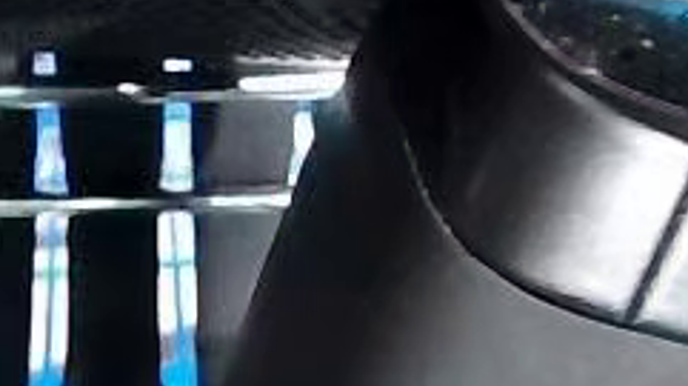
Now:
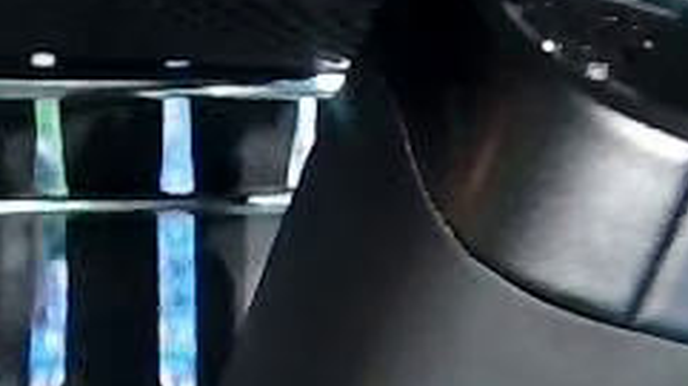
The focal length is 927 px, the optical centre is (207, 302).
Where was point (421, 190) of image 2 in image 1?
on the gripper
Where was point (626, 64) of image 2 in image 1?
on the gripper
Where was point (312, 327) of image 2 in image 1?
on the gripper
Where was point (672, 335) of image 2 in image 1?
on the gripper
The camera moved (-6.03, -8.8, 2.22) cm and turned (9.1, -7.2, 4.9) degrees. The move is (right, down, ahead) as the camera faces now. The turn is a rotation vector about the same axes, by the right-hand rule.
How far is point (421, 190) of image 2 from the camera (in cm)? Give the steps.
Same point in image 1: it moves with the camera, so can't triangulate
Estimated depth ≈ 6.8 cm
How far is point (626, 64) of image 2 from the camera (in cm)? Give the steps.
Same point in image 1: it moves with the camera, so can't triangulate
Estimated depth ≈ 6.4 cm
